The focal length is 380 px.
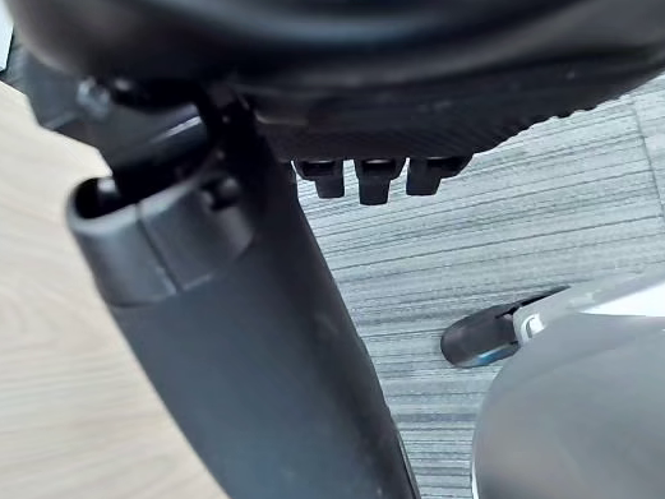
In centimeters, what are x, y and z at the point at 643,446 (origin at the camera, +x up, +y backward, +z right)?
(-6.3, -12.6, 9.9)

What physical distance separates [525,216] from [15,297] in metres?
0.619

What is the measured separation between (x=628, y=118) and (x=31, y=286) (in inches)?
29.59

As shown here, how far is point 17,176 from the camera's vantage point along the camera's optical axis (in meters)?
0.317

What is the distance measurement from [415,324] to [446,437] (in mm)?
164

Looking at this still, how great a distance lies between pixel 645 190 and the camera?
54.5cm

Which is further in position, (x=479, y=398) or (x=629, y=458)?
(x=479, y=398)

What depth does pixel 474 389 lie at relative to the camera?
56.8 centimetres

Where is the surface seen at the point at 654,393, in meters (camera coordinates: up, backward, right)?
(-0.051, -0.141, 0.114)

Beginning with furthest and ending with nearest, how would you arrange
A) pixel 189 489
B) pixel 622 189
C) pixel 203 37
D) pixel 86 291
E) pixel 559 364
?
pixel 622 189 > pixel 189 489 > pixel 86 291 > pixel 559 364 > pixel 203 37

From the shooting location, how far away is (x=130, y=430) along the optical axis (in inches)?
15.29

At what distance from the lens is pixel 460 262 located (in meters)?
0.607

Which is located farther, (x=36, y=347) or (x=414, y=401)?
(x=414, y=401)

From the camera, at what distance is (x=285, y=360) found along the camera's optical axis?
0.054 metres

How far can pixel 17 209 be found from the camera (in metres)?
0.313

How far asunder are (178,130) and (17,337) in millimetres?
352

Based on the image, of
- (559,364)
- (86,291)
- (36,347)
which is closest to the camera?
(559,364)

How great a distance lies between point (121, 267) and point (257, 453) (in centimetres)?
3.6

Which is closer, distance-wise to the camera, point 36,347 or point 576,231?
point 36,347

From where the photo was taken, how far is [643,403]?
5.46 inches

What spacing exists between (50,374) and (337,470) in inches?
14.08

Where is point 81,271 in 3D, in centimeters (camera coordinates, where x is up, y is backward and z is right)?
(-2.1, -35.8, -23.8)

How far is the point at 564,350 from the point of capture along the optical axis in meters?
0.131
